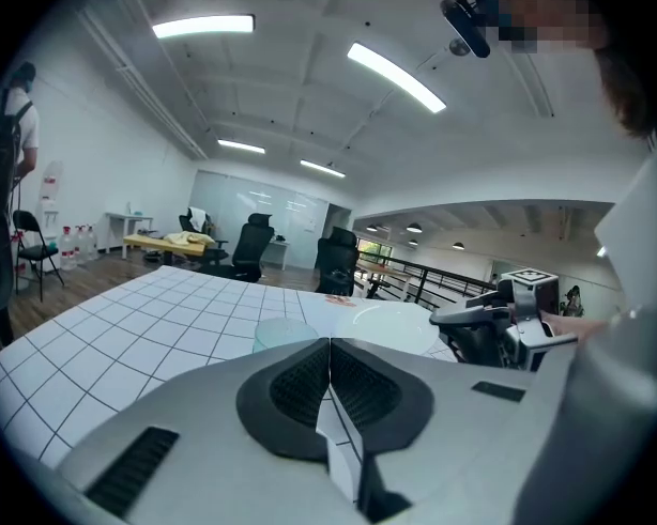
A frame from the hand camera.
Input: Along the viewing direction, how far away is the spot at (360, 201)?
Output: Its depth is about 214.7 in.
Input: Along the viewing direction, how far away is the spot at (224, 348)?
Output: Its depth is about 9.3 in.
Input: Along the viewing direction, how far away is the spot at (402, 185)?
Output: Its depth is about 138.5 in.
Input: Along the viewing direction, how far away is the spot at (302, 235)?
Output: Its depth is about 201.4 in.
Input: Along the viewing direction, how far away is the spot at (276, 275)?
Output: Its depth is about 147.9 in.
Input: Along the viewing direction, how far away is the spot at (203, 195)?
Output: Its depth is about 158.4 in.
